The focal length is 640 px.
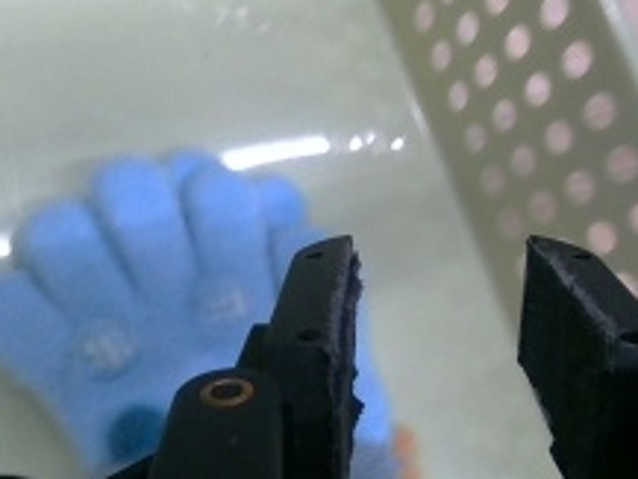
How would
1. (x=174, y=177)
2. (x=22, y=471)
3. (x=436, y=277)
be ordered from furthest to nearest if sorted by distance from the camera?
1. (x=436, y=277)
2. (x=174, y=177)
3. (x=22, y=471)

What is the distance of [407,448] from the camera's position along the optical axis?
0.544ft

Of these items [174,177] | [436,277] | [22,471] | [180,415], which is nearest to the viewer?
[180,415]

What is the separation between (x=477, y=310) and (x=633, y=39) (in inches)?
3.78

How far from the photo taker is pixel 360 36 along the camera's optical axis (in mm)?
226

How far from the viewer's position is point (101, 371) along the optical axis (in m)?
0.148

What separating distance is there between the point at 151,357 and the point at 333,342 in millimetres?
87

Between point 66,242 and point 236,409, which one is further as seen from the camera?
point 66,242

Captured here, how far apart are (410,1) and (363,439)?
14.5cm

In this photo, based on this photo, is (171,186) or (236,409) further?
(171,186)

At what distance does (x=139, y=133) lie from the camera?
192mm

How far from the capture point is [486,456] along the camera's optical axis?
19.5 centimetres

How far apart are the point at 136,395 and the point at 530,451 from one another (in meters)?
0.125

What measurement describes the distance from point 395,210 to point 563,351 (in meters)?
0.129

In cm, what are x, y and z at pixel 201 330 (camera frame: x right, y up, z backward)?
(-2.8, -2.2, -15.8)

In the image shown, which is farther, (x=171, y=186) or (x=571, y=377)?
(x=171, y=186)

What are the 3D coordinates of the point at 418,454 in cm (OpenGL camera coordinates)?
(3.0, -6.5, -18.9)

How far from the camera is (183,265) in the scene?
0.166m

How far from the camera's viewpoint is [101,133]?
188 mm

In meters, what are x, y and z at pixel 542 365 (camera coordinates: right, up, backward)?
(0.033, -0.019, -0.092)

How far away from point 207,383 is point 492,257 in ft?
0.498

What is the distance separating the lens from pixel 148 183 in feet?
0.567

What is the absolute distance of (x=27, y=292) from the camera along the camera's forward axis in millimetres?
157
